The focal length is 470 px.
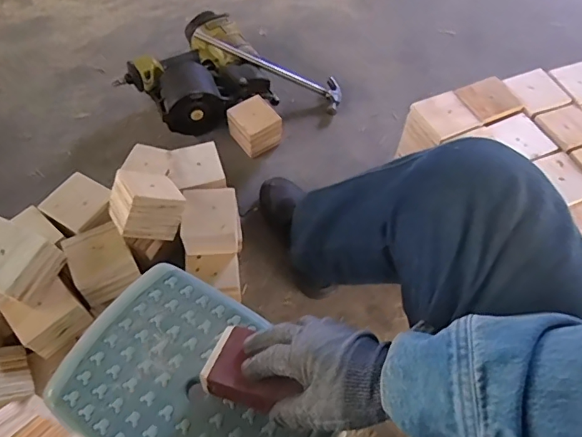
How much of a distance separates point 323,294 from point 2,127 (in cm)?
85.7

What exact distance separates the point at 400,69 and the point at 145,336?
946 millimetres

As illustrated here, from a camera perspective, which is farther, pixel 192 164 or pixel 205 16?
pixel 205 16

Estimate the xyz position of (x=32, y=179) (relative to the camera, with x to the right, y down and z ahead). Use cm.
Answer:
(-57.8, -8.7, 105.3)

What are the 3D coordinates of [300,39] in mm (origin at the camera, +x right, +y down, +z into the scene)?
(27, -494, 1293)

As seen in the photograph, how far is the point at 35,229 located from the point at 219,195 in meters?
0.320

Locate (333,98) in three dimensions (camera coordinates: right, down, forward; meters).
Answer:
(0.105, -0.296, 1.157)

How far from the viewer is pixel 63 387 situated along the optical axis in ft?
1.740

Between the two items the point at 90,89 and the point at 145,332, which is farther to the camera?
the point at 90,89

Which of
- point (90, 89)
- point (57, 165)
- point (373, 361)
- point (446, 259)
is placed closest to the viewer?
point (373, 361)

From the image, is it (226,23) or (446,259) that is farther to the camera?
(226,23)

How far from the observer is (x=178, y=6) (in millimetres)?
1364

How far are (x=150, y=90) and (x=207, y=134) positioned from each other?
15.7cm

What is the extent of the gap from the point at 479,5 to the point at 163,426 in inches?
55.87

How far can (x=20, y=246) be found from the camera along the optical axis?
688 mm

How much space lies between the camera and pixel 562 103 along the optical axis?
86.4 centimetres

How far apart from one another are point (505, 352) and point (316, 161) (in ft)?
2.360

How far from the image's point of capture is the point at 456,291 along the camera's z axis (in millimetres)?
441

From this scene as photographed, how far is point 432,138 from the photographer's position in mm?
834

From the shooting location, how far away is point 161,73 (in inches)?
42.35

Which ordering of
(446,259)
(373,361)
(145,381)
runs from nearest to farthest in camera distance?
(373,361) < (446,259) < (145,381)

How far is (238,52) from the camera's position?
109.8 centimetres

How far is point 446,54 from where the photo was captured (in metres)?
1.240
